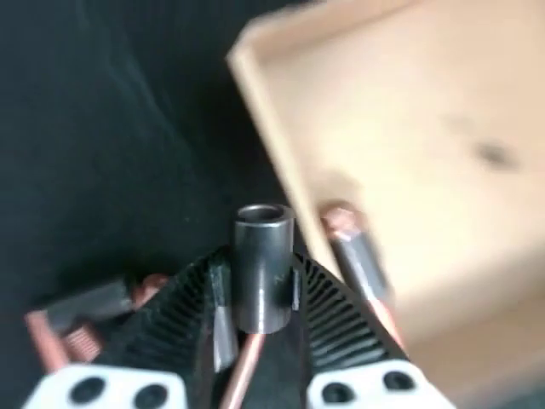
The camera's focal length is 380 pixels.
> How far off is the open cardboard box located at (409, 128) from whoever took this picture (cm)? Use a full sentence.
From where the picture was taken, the open cardboard box located at (409, 128) is about 17.5 centimetres away.
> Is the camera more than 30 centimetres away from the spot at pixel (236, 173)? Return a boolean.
False
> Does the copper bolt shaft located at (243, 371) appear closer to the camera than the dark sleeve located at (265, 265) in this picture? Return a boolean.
False
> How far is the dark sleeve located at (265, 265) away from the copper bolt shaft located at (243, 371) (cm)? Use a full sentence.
Measured point to point, the dark sleeve located at (265, 265) and the copper bolt shaft located at (243, 371) are 9.5 centimetres apart.
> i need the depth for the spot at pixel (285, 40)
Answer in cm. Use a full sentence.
From where the picture was taken, the spot at pixel (285, 40) is about 13.9 centimetres away.
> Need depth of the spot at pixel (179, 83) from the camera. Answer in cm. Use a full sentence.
In this image, the depth of the spot at pixel (179, 83) is roughly 15.9 centimetres.
